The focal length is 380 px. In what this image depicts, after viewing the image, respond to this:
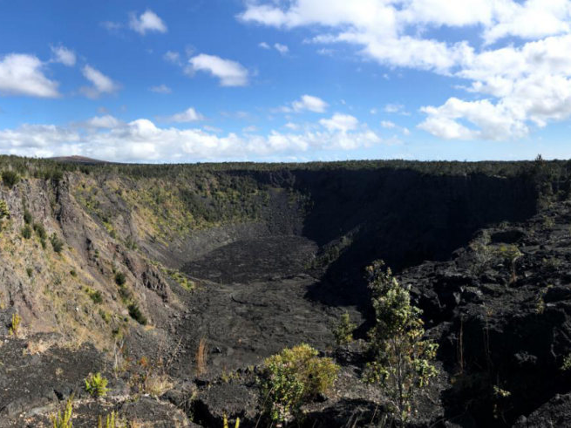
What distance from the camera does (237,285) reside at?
46280mm

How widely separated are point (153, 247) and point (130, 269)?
21814mm

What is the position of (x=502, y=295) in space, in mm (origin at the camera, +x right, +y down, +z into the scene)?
(11568, 4333, 20479)

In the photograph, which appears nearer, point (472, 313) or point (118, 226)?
point (472, 313)

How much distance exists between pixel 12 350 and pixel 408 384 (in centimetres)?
1060

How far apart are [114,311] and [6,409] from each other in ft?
62.8

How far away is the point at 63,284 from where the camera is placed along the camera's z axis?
75.8 feet

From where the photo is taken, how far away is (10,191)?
2312 centimetres

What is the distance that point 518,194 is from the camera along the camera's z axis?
5618 centimetres

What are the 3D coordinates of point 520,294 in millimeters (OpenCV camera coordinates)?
(11603, 3966, 18948)

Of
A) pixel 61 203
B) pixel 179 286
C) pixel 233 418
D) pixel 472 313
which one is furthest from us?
pixel 179 286

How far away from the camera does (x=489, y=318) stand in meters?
15.9

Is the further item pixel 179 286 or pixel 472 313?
pixel 179 286

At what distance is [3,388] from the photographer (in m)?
8.62

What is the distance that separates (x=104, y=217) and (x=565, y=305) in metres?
47.4

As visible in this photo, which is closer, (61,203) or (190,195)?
(61,203)

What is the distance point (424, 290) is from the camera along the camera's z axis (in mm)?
27627

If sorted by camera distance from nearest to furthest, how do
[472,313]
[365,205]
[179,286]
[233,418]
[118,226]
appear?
[233,418]
[472,313]
[179,286]
[118,226]
[365,205]

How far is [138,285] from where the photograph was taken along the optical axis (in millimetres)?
31530

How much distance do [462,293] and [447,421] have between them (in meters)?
14.5

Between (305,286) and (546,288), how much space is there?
102 feet

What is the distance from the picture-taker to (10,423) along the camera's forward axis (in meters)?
7.23

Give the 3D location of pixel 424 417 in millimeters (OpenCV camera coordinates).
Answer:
(4132, 6032, 11378)
